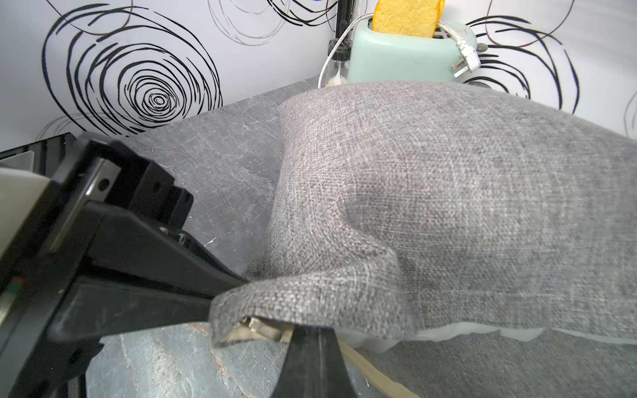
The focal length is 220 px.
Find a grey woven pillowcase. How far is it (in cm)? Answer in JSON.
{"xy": [456, 199], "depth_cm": 11.5}
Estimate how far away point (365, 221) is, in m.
0.11
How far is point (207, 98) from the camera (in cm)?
58.4
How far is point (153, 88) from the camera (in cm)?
50.5
